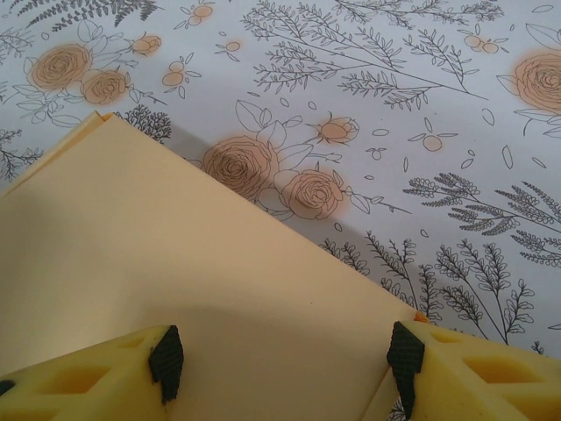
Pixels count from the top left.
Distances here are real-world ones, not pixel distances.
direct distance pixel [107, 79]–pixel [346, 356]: 211 millimetres
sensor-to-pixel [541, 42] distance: 191 millimetres
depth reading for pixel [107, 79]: 211 millimetres
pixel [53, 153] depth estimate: 132 millimetres
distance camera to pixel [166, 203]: 118 millimetres
